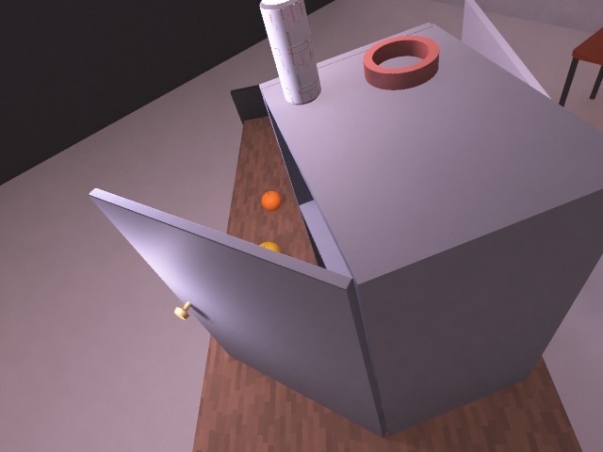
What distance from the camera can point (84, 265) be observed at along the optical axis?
231.1 centimetres

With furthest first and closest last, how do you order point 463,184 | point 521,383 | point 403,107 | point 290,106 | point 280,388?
point 280,388 > point 521,383 > point 290,106 > point 403,107 > point 463,184

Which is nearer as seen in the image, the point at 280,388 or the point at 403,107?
the point at 403,107

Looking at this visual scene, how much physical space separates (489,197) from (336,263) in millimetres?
346

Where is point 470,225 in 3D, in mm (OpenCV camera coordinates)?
(155, 0, 359)

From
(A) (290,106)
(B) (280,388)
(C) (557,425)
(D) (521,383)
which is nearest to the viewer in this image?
(A) (290,106)

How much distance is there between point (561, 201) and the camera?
35.5 centimetres

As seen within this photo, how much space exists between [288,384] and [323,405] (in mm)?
82

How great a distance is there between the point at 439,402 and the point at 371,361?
280 mm

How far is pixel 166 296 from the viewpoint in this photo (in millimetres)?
2027

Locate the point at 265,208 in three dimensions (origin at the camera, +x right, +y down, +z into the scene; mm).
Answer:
(-110, -53, 1186)

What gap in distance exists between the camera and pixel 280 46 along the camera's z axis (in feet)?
1.602

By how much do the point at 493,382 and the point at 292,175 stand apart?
521 millimetres

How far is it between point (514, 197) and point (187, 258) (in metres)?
0.384

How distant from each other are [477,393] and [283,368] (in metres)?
0.358

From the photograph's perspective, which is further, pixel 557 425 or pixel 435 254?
pixel 557 425

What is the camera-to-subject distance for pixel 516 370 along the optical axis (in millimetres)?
691

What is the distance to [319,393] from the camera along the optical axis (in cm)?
72.5

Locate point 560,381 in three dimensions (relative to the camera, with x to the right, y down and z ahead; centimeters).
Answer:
(64.5, 38.9, 97.9)

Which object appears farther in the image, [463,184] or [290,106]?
[290,106]

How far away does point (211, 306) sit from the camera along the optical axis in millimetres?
644

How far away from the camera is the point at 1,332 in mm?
2109

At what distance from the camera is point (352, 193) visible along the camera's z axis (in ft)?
1.372
